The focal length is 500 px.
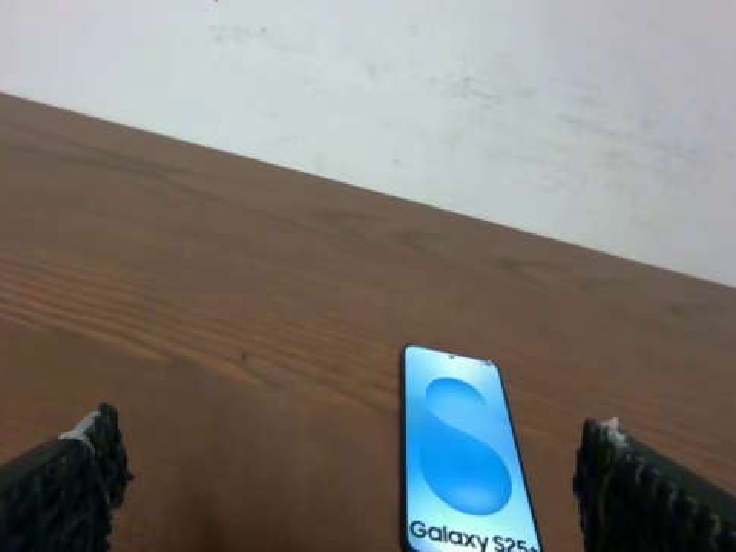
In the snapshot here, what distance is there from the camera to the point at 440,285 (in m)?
0.469

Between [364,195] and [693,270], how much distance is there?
1.430 feet

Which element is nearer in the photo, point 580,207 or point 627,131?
point 627,131

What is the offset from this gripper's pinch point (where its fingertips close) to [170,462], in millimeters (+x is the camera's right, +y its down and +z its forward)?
(-99, 63, 159)

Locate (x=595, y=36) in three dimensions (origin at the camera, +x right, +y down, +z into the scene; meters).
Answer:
(0.233, -0.245, 0.511)

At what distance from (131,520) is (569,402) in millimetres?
301

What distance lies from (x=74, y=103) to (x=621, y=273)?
0.682 m

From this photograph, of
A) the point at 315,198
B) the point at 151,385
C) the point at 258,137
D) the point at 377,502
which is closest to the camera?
the point at 377,502

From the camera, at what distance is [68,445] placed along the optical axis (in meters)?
0.082

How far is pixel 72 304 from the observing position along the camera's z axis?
0.328m

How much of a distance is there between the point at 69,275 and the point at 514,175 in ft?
1.544

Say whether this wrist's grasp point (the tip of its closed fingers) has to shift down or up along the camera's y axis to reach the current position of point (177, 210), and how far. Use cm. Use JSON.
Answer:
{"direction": "up", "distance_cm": 9.4}

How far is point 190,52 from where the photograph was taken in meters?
0.546

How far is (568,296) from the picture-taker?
0.515 m

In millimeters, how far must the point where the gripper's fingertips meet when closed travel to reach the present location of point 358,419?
222

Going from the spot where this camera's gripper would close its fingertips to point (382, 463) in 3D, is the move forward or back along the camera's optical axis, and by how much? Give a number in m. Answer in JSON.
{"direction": "forward", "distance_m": 0.193}

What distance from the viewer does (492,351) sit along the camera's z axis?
15.92 inches

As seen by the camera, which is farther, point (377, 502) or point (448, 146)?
point (448, 146)

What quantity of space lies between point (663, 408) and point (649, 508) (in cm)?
37.9

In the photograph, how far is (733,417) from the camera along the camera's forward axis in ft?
1.356

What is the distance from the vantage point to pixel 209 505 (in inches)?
9.51

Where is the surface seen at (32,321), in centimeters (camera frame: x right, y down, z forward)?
(-21.1, 2.9, 30.7)

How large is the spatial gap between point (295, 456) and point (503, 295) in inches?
11.07

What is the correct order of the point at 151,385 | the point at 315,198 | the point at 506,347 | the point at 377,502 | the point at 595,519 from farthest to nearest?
the point at 315,198
the point at 506,347
the point at 151,385
the point at 377,502
the point at 595,519

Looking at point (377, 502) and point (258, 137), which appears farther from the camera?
point (258, 137)

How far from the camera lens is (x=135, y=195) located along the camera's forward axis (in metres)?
0.463

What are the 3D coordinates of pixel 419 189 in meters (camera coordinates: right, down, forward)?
(0.062, -0.105, 0.608)
